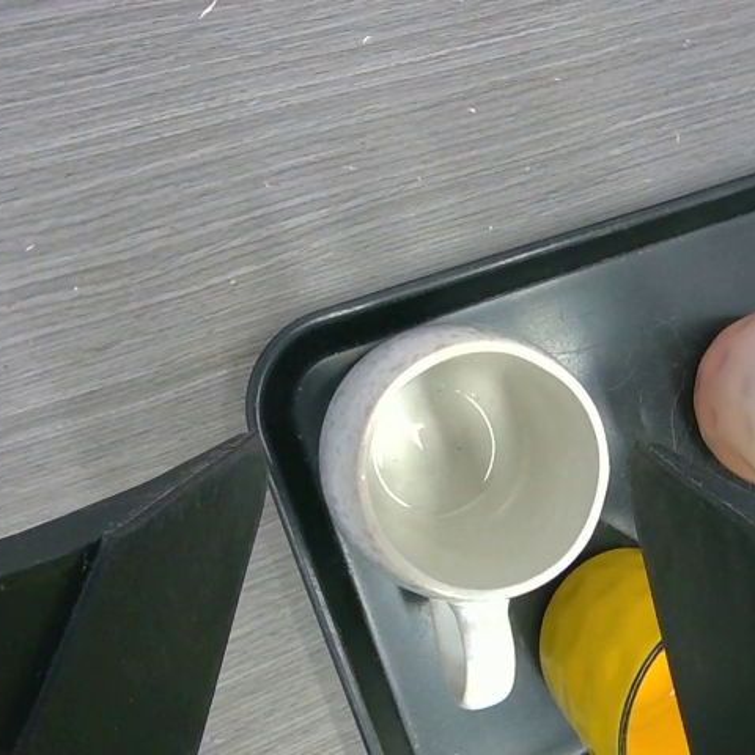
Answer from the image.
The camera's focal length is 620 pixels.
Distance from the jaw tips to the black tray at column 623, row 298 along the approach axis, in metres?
About 0.131 metres
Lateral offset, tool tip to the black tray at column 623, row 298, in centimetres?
Right 8.0 centimetres
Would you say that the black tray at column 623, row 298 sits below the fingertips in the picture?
No
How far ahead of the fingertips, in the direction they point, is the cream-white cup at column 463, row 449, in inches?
About 2.4 inches
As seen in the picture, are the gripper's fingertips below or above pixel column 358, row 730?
Above
